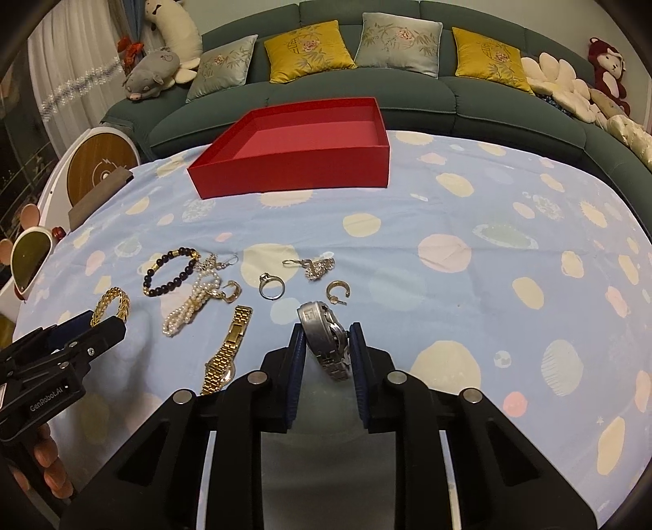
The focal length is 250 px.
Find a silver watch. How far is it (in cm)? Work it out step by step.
Location: (328, 342)
Endpoints: (309, 347), (346, 333)
Size in the image = sqrt((346 - 309)^2 + (347 - 333)^2) = 40 px
Real size ≈ 1.8 cm
Distance from the camera = focal length * real size / size in the image = 250 * 1.8 / 40 = 11.2 cm
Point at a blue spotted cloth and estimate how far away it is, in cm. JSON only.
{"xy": [468, 294], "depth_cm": 16.6}
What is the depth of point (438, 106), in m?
0.688
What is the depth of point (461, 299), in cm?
16.4
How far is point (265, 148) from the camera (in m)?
0.372
